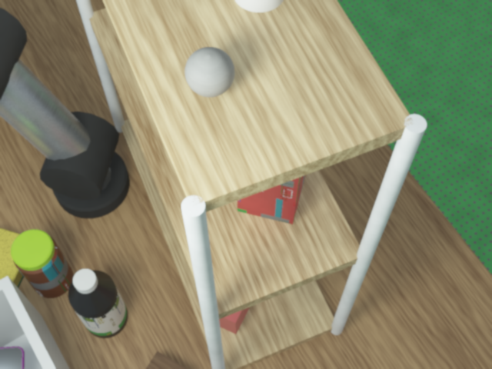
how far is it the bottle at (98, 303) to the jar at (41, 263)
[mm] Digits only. 102
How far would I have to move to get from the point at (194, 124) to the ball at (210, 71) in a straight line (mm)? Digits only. 45
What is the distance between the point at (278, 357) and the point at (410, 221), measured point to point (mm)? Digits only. 312
